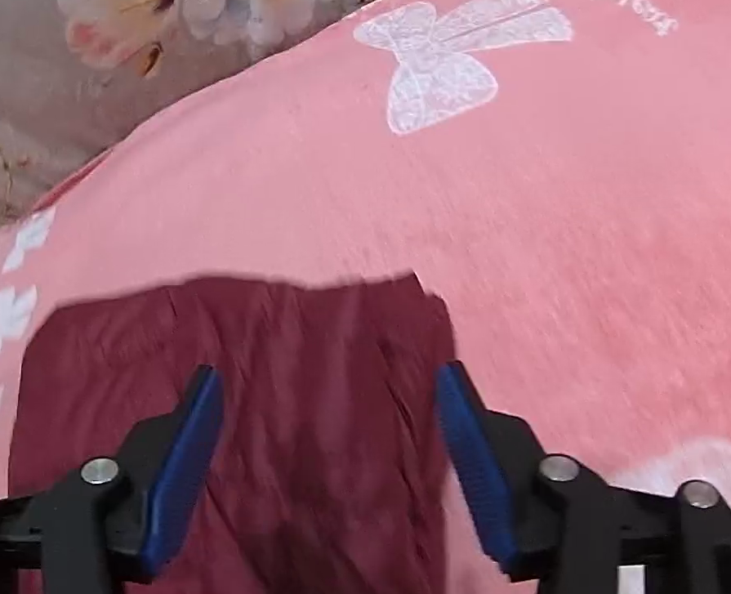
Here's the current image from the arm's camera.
Pixel (644, 426) — depth? Roughly is fine. 204 millimeters
How far away from the viewer does pixel (168, 477) sit? Roughly is fine. 80 millimeters
What distance is pixel (167, 70) from the camera at? Roughly is fine. 576 millimeters
Camera-wise, pixel (640, 585) or pixel (586, 232), which is closer? pixel (640, 585)
Camera-to-pixel (272, 131) range? Roughly is fine. 491 millimeters
Estimate the distance from the camera to pixel (184, 220). Roughly is fine. 479 millimeters
how far is pixel (167, 70) from pixel (644, 426) in real life
Roughly is fine. 648 millimeters
